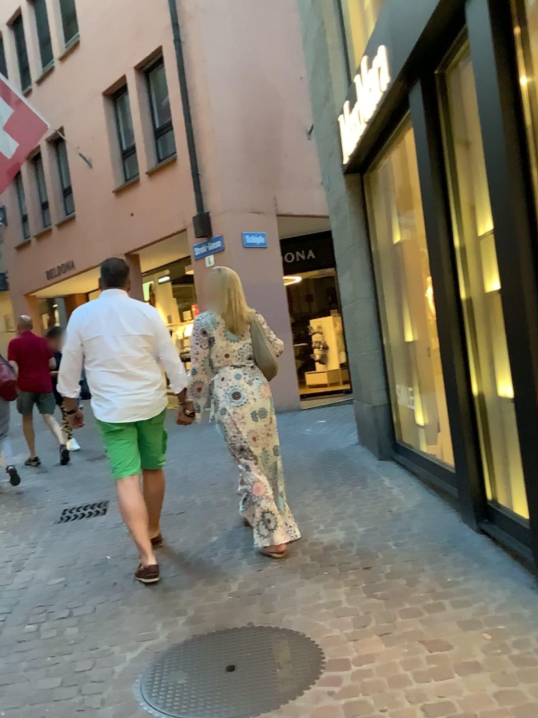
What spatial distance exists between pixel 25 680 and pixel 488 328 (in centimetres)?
277

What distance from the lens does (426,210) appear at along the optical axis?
4018 mm

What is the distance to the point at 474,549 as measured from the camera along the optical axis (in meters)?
3.66

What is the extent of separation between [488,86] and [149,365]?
2.16m

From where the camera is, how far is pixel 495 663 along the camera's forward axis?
2.53 m

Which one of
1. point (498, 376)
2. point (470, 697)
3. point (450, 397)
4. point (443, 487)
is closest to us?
point (470, 697)

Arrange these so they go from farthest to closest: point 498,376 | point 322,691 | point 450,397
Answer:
point 450,397, point 498,376, point 322,691

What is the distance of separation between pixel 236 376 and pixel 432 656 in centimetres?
197

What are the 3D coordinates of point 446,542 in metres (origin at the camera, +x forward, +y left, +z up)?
(3.83, -0.93, -0.96)

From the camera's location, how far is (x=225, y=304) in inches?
165

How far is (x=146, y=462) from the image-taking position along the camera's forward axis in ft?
13.3

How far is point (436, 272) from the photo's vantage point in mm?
3997

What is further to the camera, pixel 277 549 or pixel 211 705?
pixel 277 549

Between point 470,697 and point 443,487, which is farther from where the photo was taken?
point 443,487

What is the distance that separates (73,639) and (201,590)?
683mm

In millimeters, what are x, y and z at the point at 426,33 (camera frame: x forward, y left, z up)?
(3504, -745, 1540)

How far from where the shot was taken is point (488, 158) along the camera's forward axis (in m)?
3.00

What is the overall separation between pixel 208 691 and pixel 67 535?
255cm

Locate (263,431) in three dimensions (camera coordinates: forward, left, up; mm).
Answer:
(4157, 31, -417)

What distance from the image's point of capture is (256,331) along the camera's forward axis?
13.9 feet

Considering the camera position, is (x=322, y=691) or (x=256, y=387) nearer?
(x=322, y=691)

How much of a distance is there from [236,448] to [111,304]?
1073 millimetres

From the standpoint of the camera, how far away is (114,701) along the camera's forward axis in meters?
2.63
